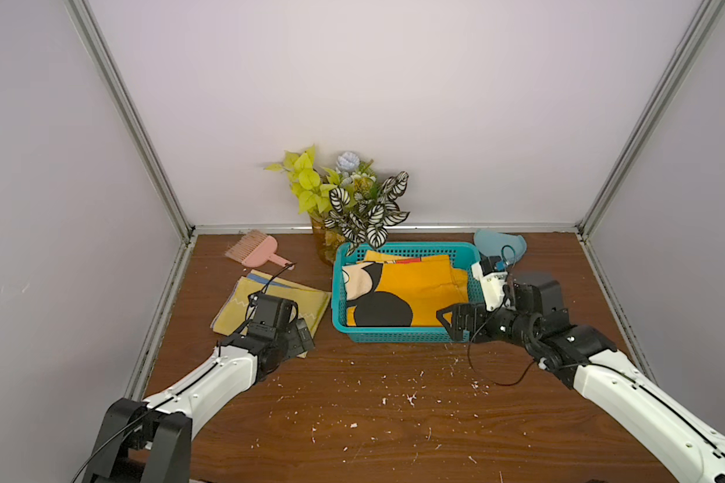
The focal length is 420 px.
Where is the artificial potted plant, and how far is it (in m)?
(352, 203), 0.936 m
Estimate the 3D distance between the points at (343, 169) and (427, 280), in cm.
33.8
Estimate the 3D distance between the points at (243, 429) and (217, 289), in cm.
38.3
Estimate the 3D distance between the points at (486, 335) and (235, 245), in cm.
76.2
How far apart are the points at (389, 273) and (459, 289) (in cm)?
17.4
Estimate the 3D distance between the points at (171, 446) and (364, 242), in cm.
58.9
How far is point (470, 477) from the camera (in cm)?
81.3
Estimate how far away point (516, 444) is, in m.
0.846
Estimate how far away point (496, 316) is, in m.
0.708
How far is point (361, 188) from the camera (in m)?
0.953
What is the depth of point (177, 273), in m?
1.194
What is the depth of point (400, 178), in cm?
99.2
